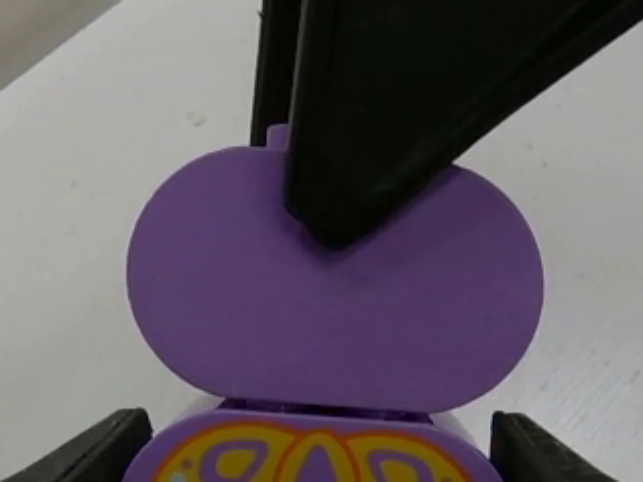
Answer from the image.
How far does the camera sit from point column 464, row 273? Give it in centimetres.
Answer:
roughly 11.7 centimetres
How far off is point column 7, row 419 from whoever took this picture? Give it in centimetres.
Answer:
roughly 43.0 centimetres
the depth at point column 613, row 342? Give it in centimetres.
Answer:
roughly 37.6 centimetres
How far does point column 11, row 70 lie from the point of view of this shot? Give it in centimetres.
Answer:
roughly 69.5 centimetres
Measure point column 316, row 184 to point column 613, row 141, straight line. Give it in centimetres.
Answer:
roughly 38.8 centimetres
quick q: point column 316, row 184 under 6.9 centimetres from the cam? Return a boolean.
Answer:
false
